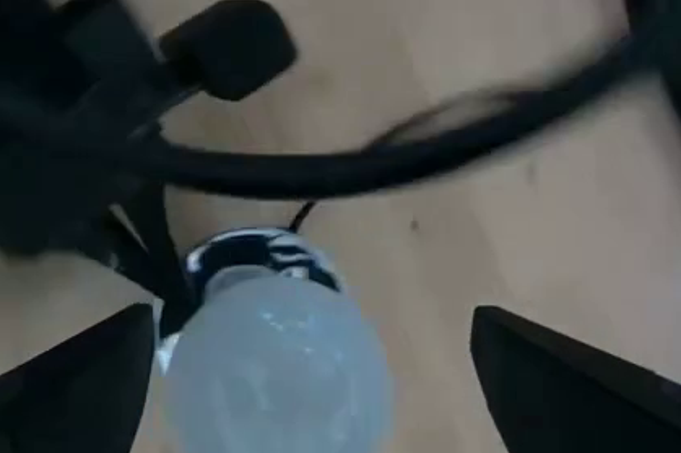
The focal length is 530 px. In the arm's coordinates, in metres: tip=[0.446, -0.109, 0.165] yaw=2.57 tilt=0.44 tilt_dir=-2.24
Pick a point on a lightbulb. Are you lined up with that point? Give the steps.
Lightbulb: at (281, 382)
Going straight down, the gripper lands at: (303, 312)
Offset right in the picture ≈ -0.006 m
Offset up in the picture ≈ -0.017 m
Picture right, in the arm's axes = (cos(yaw), sin(yaw)) = (cos(2.57), sin(2.57)) = (-0.841, 0.541)
Picture up, in the arm's axes = (-sin(yaw), cos(yaw)) = (-0.541, -0.841)
Move = offset right × picture right + offset up × picture up = -0.006 × (-0.841, 0.541) + (-0.017) × (-0.541, -0.841) = (0.014, 0.011) m
Goal = tip + move = (0.446, -0.109) + (0.014, 0.011) = (0.460, -0.098) m
Distance to move = √(0.014² + 0.011²) = 0.018 m
Lined up (within 0.02 m)? 0.018 < 0.02, so yes
